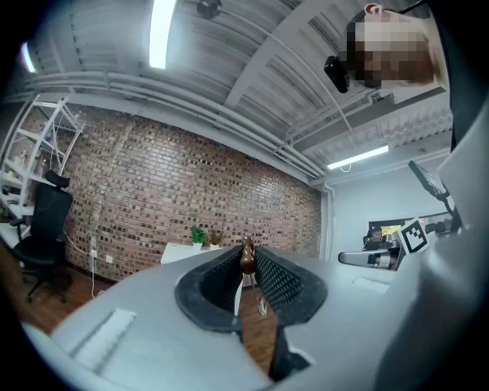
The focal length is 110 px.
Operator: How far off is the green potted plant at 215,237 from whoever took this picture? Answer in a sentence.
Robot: The depth is 1343 mm.
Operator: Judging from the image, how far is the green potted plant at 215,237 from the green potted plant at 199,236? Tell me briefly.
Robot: About 206 mm, straight-line.
